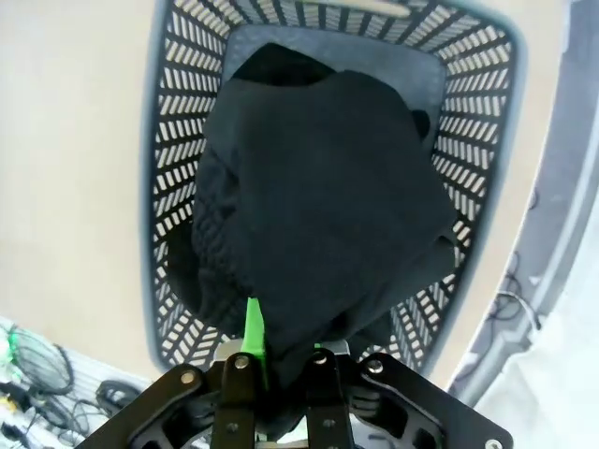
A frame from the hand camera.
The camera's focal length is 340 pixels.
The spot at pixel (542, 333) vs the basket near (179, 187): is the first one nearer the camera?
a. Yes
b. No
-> b
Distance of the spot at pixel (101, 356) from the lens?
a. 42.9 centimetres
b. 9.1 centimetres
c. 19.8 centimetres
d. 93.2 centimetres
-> a
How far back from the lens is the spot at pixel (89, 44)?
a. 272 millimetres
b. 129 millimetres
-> a
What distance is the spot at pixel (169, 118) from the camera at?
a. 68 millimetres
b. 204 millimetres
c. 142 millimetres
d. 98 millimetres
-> b
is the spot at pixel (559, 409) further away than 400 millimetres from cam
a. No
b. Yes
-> b
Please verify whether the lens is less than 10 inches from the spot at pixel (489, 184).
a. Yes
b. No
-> a
